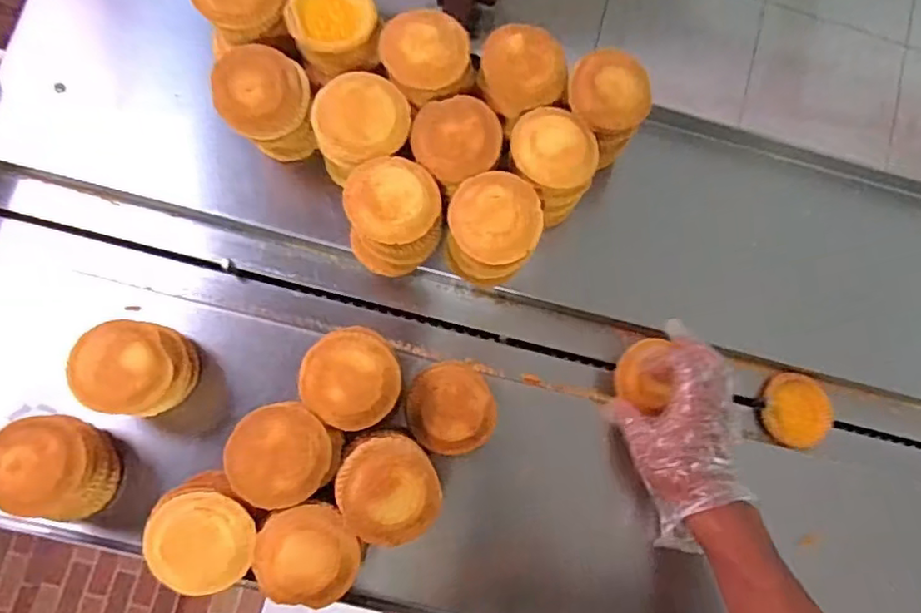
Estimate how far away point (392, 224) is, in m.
0.471
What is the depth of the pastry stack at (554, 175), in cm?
52.3
